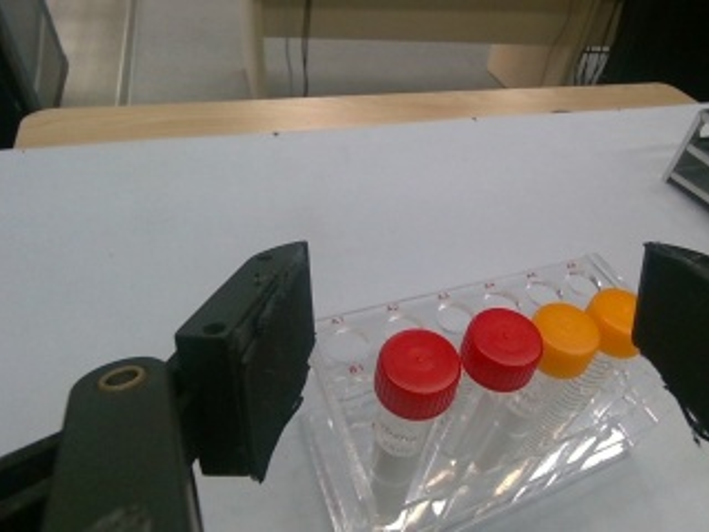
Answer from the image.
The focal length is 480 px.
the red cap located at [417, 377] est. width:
20 mm
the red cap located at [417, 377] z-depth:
115 mm
